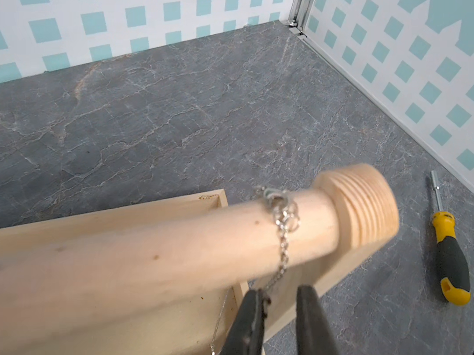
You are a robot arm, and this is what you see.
Prompt: how much further forward from the gripper tips to the yellow-handled screwdriver located at x=451, y=263
Measure in centimetres. No need to be exact. Say it as you would aloud.
Response: Eighteen centimetres.

Prompt: Could you work out how far sideways the hand has to go to line up with the yellow-handled screwdriver located at x=451, y=263 in centimetres? No need to be exact. Say it as you would aloud.
Response: Twenty-one centimetres to the right.

